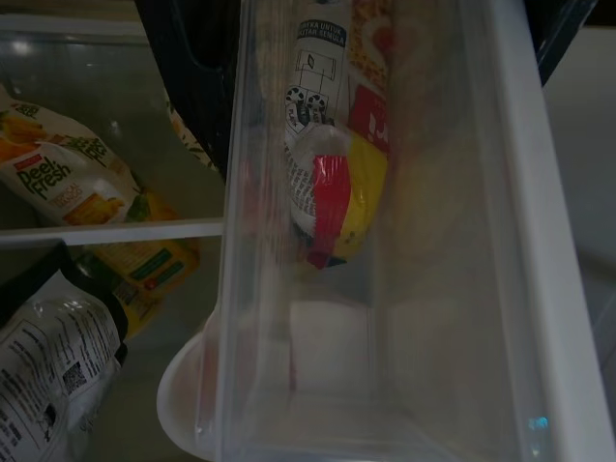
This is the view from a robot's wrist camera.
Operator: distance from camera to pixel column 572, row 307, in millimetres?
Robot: 51 millimetres
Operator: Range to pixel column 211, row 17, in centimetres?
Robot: 6.3 centimetres
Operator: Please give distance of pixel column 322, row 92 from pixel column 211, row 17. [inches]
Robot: 0.9 inches
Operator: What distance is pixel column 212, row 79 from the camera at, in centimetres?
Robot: 6.4 centimetres
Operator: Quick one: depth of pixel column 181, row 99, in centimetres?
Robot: 6.7 centimetres
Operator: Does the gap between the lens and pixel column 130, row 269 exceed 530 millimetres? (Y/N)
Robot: N
